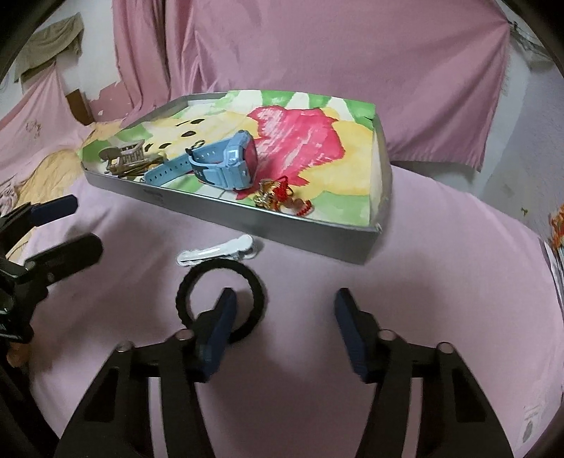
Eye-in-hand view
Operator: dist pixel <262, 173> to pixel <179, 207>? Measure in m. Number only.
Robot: 0.082
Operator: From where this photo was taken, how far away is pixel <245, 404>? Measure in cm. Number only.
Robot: 8.7
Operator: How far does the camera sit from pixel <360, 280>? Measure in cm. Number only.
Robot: 13.5
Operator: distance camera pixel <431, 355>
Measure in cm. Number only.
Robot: 6.3
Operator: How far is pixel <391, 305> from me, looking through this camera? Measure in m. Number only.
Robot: 0.123
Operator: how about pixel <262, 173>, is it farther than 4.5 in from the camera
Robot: Yes.
